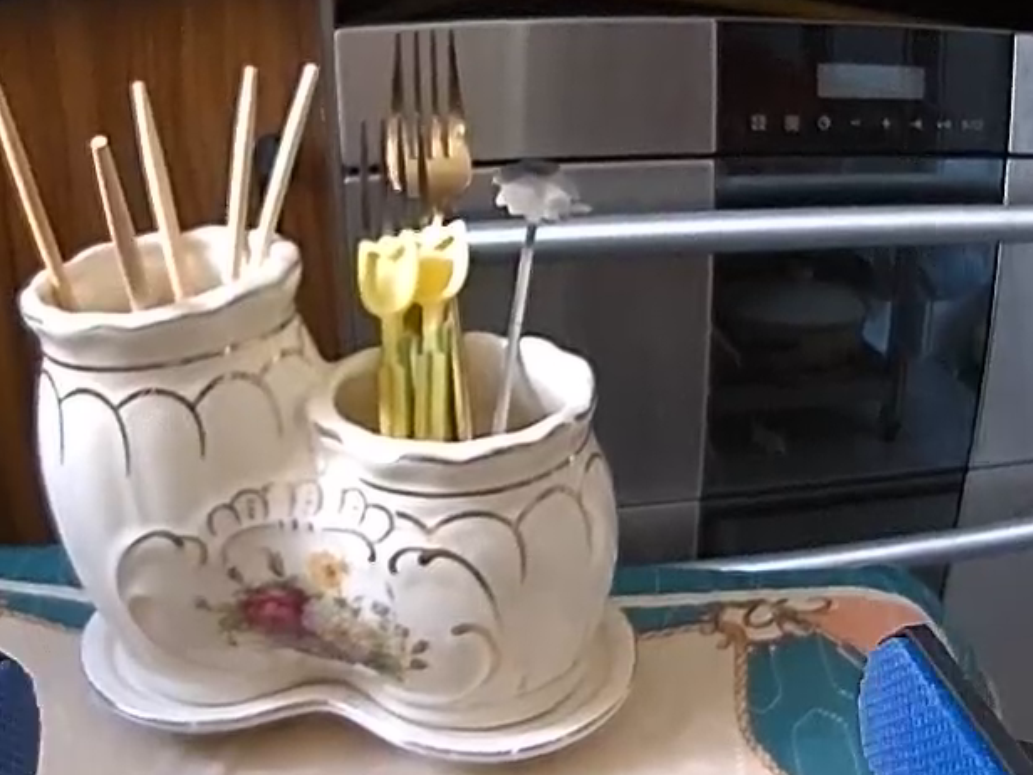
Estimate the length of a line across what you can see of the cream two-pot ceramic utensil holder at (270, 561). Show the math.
Physical size ~ 16.0 cm
Edge pixels: (57, 530), (604, 462)
Size in pixels = sqrt((604 - 57)**2 + (530 - 462)**2) = 551 px
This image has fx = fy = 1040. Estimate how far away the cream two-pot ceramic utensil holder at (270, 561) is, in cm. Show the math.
Depth = focal length * physical size / size in pixels = 1040 * 16.0 / 551 = 30.2 cm
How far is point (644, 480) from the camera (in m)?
0.608
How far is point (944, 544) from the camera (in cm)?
59.6
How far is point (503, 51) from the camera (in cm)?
51.2
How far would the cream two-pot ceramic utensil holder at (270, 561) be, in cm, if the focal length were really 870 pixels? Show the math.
Depth = focal length * physical size / size in pixels = 870 * 16.0 / 551 = 25.3 cm
